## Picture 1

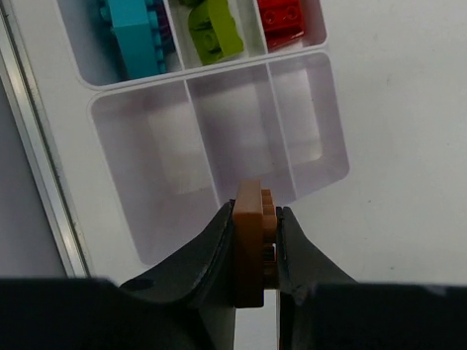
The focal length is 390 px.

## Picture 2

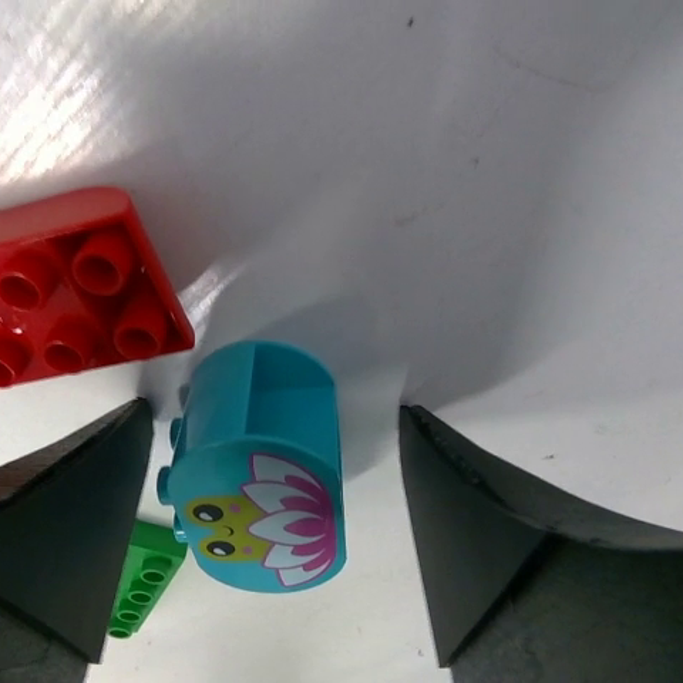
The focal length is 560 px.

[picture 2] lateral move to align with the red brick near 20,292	left by 4.5 cm
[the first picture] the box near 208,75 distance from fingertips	10.4 cm
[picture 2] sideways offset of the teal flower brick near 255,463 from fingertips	left by 0.2 cm
